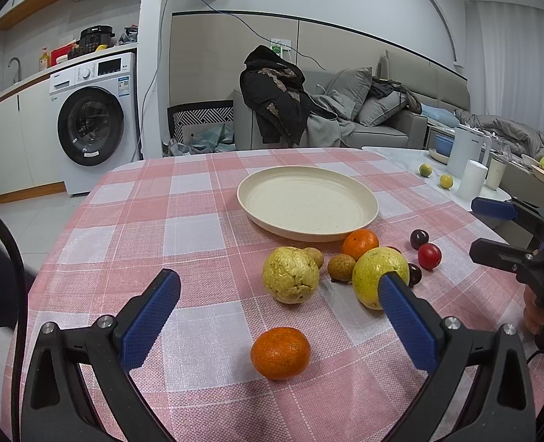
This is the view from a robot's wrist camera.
Less than 10 ft from the camera: is that where the surface at (253, 30) is?
yes
Is the separation between the surface at (433, 88) and the camera under 4.7 ft?
no
how far between the surface at (473, 211) and the surface at (433, 88)
No need to be exact. Use a full sentence.
Between the surface at (473, 211) and the surface at (433, 88), the distance is 9 ft.
Figure out whether the surface at (371, 63) or the surface at (294, 27) is nearer the camera. Use a full sentence.
Weighing the surface at (294, 27) against the surface at (371, 63) for camera distance, the nearer is the surface at (294, 27).
